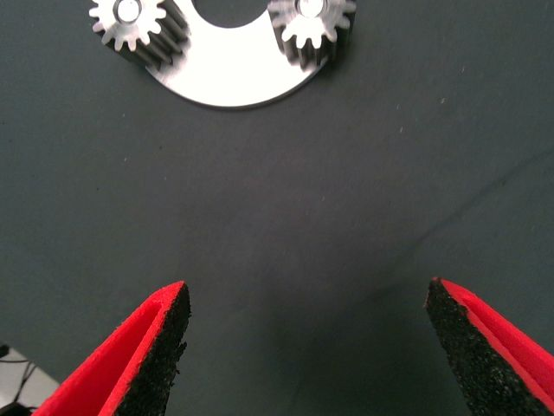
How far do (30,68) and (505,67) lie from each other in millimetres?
278

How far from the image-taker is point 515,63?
0.575 feet

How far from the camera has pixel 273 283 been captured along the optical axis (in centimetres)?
19.4

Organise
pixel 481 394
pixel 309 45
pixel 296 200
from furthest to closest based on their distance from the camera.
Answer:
pixel 296 200 → pixel 309 45 → pixel 481 394

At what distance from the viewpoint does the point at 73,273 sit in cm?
20.6

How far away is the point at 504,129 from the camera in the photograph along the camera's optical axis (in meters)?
0.177

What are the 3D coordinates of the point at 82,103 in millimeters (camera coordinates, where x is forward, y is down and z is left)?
(203, -68, 121)

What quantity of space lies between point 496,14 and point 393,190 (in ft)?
0.352

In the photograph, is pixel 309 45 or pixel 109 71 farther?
pixel 109 71

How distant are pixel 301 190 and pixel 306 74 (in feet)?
0.206

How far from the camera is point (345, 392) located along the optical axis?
0.631ft

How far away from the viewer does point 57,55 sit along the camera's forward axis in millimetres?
204

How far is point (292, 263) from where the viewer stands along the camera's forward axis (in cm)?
19.2

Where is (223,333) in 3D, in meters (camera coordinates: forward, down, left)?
(0.198, 0.071, 0.033)

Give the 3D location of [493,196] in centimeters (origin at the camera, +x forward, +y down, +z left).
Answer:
(18.0, -1.0, -11.6)

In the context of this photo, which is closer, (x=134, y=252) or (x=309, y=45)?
(x=309, y=45)

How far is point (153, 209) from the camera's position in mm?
199

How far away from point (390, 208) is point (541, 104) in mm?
95

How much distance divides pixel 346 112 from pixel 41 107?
188mm

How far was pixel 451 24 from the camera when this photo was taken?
178 millimetres

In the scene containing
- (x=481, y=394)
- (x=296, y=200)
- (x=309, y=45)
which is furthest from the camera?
(x=296, y=200)

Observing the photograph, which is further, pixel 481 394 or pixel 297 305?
pixel 297 305

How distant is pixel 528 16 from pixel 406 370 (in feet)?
0.662
